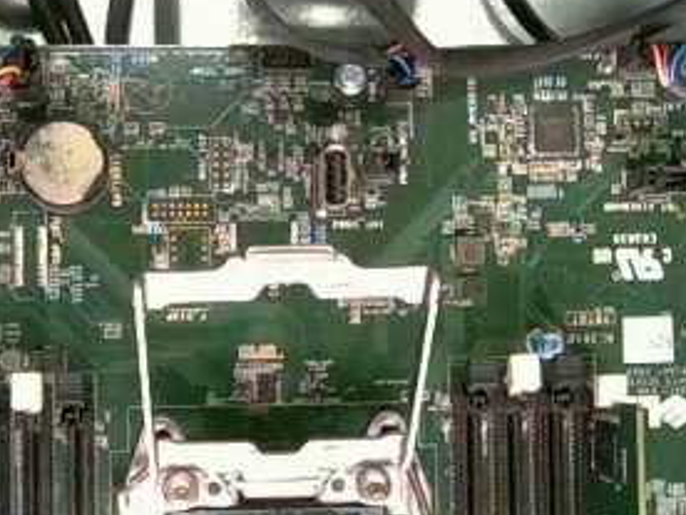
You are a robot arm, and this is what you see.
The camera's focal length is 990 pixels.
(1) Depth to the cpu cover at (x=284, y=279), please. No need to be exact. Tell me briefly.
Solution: Around 24 centimetres.
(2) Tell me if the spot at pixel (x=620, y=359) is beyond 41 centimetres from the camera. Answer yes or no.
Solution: No
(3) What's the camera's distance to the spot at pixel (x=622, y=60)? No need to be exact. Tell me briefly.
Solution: Somewhere near 26 centimetres.
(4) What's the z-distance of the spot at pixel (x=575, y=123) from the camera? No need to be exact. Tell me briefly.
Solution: Estimated at 25 centimetres.
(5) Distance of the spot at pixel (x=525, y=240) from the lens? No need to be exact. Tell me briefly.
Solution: 25 centimetres from the camera.
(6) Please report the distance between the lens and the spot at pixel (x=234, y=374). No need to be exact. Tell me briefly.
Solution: 24 centimetres or so.
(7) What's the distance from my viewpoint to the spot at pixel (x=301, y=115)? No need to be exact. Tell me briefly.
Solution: Somewhere near 25 centimetres.
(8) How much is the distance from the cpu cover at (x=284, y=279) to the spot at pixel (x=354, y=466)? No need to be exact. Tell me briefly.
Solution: Looks like 5 centimetres.
